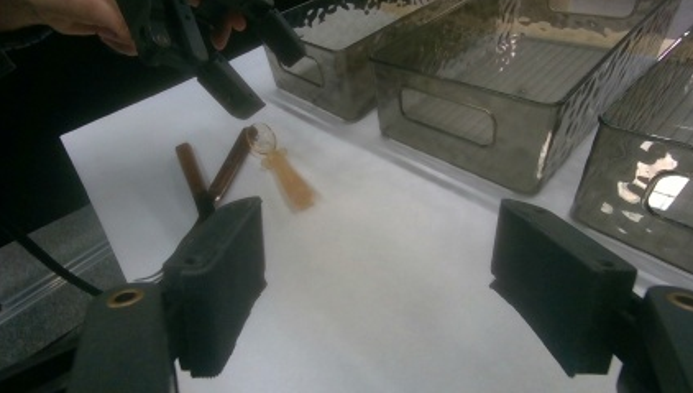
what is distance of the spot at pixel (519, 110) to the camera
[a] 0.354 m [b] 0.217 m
b
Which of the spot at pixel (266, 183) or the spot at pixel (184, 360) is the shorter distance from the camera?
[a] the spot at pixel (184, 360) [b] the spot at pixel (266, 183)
a
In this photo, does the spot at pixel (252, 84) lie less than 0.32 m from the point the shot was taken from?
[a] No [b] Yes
a
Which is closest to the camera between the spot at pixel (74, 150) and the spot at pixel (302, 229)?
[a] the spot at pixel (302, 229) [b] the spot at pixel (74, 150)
a
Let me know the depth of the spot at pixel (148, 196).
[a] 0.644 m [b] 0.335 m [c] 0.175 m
b
